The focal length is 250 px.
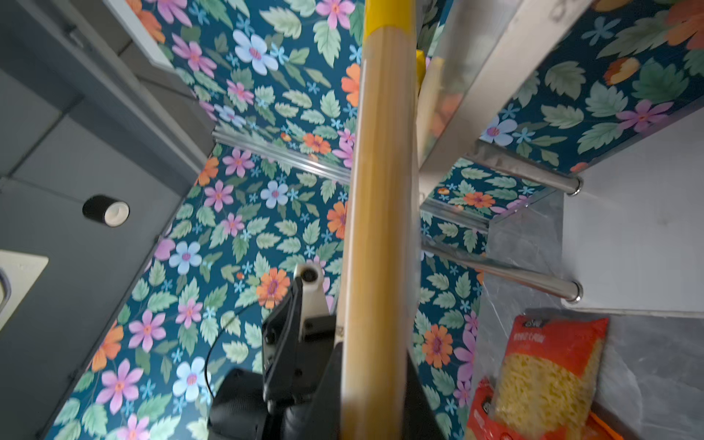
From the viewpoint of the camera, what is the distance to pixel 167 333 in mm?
646

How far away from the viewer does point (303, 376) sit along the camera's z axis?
0.709ft

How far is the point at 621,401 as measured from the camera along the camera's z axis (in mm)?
309

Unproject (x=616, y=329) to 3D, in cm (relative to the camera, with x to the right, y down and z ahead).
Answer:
(34.0, 15.2, 33.8)

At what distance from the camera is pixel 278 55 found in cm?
48.0

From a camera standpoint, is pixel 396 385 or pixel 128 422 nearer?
pixel 396 385

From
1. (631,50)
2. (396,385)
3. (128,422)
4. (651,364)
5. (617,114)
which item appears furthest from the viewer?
(128,422)

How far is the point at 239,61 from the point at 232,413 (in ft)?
2.029

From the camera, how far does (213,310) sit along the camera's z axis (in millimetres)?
675

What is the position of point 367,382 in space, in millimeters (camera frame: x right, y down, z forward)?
(0, 39, 60)

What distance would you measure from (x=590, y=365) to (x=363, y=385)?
437mm

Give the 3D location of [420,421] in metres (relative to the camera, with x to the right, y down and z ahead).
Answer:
(0.013, 0.050, 0.062)

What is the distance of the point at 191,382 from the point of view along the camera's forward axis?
0.618 metres

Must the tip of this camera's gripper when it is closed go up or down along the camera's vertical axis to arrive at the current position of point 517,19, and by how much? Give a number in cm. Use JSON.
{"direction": "up", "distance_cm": 10.1}

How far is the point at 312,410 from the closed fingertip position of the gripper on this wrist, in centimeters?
3.3

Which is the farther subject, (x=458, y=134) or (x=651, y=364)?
(x=651, y=364)

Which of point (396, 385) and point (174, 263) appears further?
point (174, 263)

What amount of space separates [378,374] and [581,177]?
477 millimetres

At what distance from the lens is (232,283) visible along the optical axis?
0.701 metres

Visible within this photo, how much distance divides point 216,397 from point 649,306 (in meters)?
0.419

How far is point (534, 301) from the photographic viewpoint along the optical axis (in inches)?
19.71

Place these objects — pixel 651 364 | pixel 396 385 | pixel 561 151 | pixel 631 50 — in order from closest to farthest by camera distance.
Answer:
pixel 396 385 < pixel 651 364 < pixel 631 50 < pixel 561 151

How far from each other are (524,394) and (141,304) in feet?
2.942

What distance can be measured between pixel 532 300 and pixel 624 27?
0.434 metres

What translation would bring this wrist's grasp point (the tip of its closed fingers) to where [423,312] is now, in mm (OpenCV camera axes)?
(168, 232, 652)

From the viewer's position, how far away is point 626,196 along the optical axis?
1.026 ft

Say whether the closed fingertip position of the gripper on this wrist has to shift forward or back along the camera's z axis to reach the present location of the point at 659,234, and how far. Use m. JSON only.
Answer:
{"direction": "forward", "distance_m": 0.171}
